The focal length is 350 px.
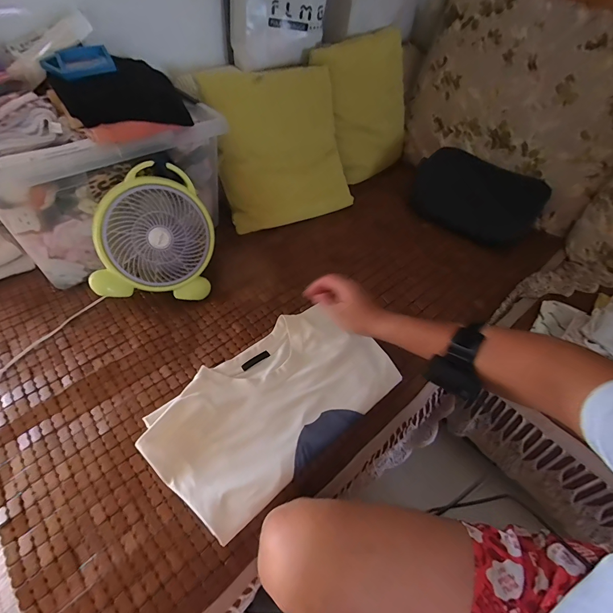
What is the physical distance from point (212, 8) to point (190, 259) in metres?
0.97

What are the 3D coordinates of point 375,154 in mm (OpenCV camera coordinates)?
(243, -535, 1230)

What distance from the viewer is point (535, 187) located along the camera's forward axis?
105.3 centimetres

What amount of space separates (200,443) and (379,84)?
1.18m

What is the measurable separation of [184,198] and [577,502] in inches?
39.01

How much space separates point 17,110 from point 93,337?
1.306 ft

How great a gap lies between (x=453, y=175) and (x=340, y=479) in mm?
1088

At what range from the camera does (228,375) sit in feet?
2.02

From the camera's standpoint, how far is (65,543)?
18.06 inches

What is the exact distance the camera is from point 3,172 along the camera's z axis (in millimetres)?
553

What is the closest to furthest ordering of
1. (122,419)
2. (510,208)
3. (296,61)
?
(122,419)
(296,61)
(510,208)

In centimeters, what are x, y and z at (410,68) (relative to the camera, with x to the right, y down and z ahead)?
(36.9, -85.1, 125.3)

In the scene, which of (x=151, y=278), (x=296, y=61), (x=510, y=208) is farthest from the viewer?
(x=510, y=208)

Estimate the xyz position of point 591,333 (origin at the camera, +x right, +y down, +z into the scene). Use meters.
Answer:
(0.559, 0.054, 0.694)

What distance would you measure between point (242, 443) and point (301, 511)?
0.568ft

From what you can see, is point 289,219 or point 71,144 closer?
point 71,144

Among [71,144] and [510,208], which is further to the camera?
[510,208]

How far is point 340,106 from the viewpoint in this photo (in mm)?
1127

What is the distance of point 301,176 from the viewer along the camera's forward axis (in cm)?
109.7

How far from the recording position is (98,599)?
0.43m

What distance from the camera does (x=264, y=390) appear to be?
1.971ft

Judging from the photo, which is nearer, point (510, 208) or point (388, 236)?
point (388, 236)

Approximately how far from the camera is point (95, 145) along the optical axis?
0.62 m
